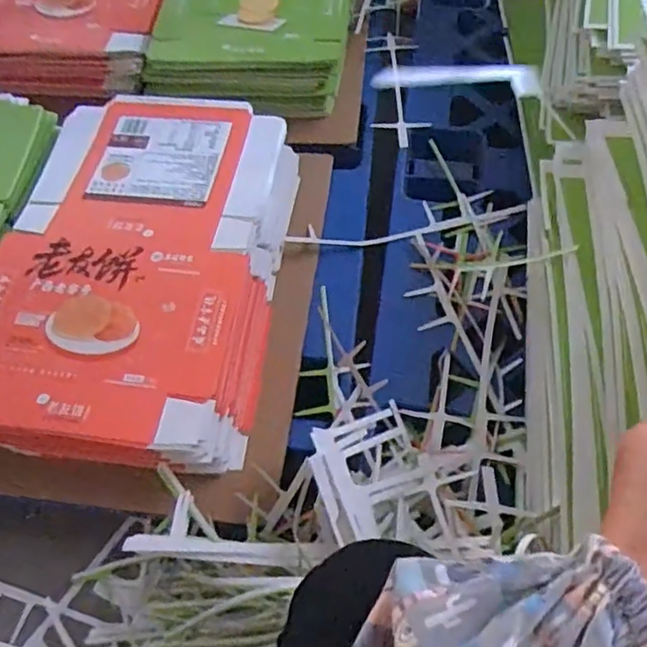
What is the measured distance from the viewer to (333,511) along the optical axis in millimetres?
548

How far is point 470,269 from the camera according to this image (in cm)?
77.1

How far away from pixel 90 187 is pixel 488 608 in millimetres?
645

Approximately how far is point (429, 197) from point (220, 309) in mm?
401

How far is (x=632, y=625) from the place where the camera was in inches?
10.91

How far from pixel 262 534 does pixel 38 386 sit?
28.8 centimetres

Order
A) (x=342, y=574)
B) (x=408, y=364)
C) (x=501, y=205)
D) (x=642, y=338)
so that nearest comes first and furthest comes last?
(x=342, y=574), (x=642, y=338), (x=408, y=364), (x=501, y=205)

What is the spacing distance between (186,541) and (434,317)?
1.313 ft

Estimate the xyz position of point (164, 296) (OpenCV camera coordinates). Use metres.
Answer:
(-0.171, -0.030, 0.638)

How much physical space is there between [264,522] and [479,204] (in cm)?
52.0

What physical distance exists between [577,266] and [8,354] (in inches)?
24.69

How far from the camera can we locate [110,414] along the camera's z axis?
0.699 m

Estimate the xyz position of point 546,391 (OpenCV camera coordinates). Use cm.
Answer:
(24.3, 7.3, 64.1)

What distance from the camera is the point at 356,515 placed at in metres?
0.561

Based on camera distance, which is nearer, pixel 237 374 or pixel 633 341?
pixel 633 341

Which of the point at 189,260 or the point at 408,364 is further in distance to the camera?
the point at 408,364

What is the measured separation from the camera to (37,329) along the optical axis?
0.642 meters

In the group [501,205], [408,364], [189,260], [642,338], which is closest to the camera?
[642,338]

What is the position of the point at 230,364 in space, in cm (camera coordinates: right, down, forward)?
(-10.1, 4.4, 64.6)

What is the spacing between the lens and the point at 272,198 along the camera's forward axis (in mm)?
748

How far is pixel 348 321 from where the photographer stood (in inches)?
30.76

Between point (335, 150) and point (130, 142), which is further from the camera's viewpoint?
point (335, 150)

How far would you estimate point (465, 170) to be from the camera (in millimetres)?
900
